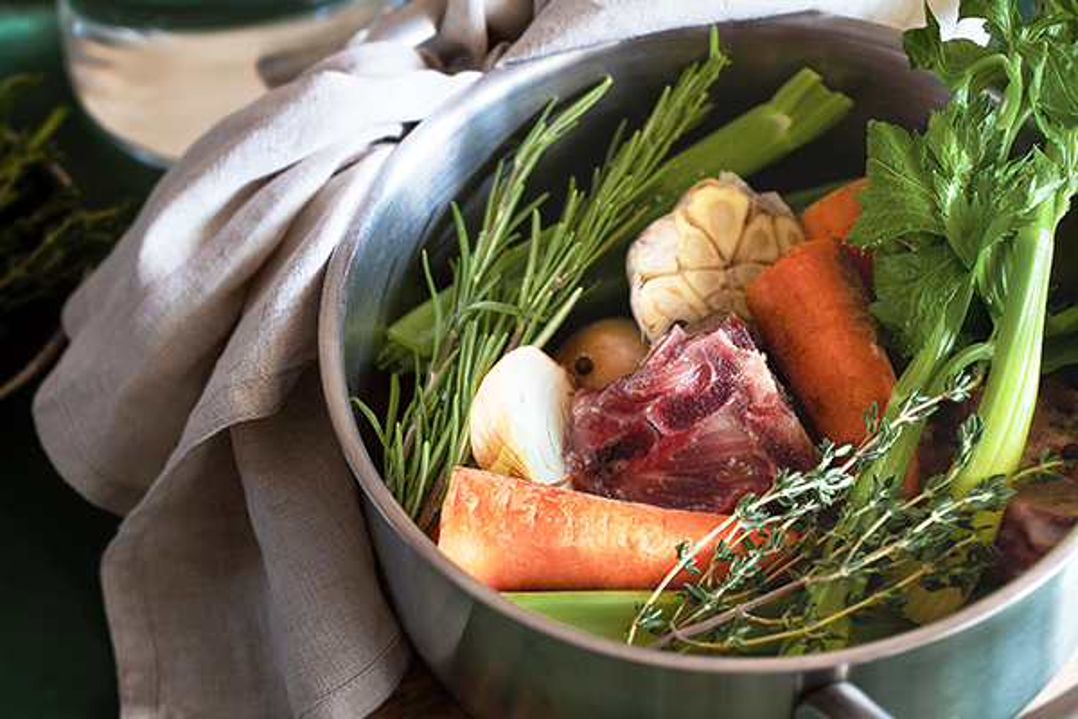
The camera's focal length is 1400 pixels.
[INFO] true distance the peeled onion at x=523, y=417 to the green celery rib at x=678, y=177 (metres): 0.11
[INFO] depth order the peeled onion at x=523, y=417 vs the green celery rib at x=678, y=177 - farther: green celery rib
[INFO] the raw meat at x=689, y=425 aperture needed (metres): 0.06
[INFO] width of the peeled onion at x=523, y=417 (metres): 0.04
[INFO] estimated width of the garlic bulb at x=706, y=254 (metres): 0.05
